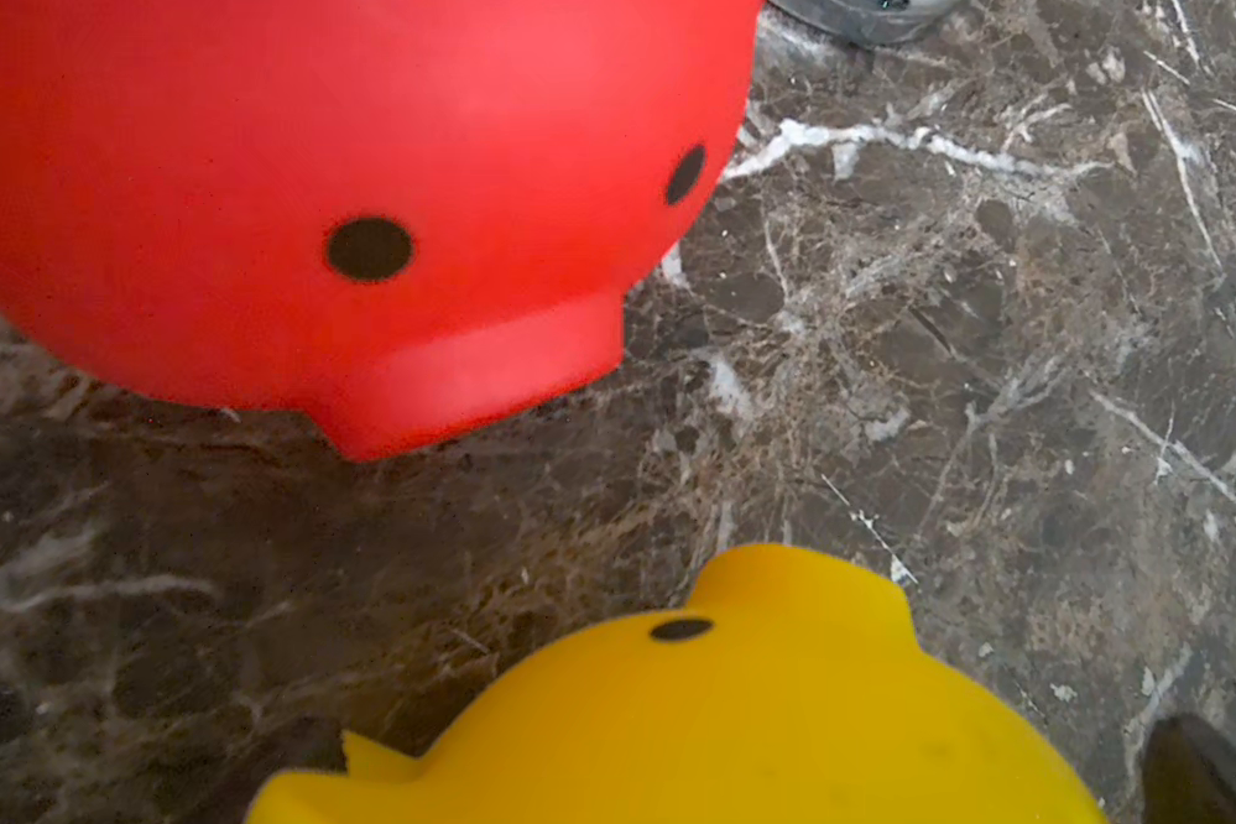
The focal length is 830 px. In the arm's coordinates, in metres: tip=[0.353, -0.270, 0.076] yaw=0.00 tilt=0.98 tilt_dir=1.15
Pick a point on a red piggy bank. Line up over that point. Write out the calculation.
Red piggy bank: at (266, 1)
Going straight down, the gripper lands at: (546, 728)
Offset right in the picture ≈ -0.059 m
Offset up in the picture ≈ 0.054 m
Picture right, in the arm's axes = (cos(yaw), sin(yaw)) = (cos(0.00), sin(0.00)) = (1.000, 0.000)
Picture up, in the arm's axes = (-sin(yaw), cos(yaw)) = (0.000, 1.000)
Move = offset right × picture right + offset up × picture up = -0.059 × (1.000, 0.000) + 0.054 × (0.000, 1.000) = (-0.059, 0.054) m
Goal = tip + move = (0.353, -0.270) + (-0.059, 0.054) = (0.294, -0.216) m
Distance to move = √((-0.059)² + 0.054²) = 0.080 m
Lined up to begin with (within 0.02 m)? 0.080 ≥ 0.02, so no
